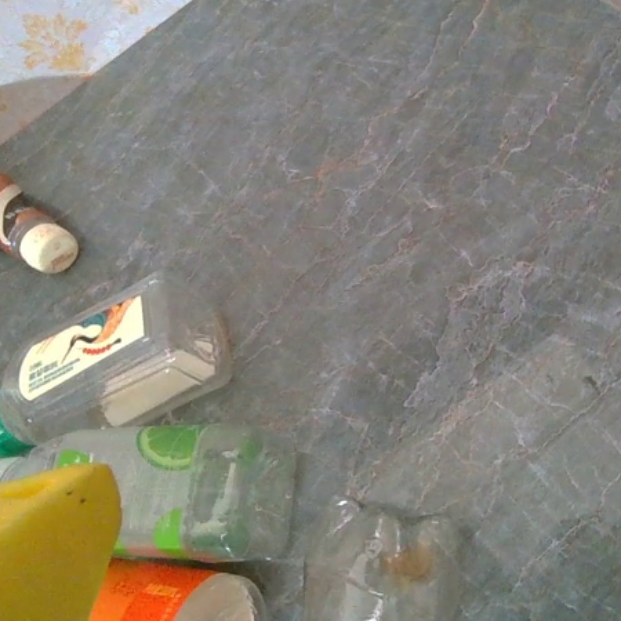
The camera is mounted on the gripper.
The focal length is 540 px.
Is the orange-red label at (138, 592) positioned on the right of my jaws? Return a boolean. False
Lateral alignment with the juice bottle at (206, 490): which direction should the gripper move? Left.
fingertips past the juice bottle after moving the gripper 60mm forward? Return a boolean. False
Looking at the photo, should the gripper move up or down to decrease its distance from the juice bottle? Down.
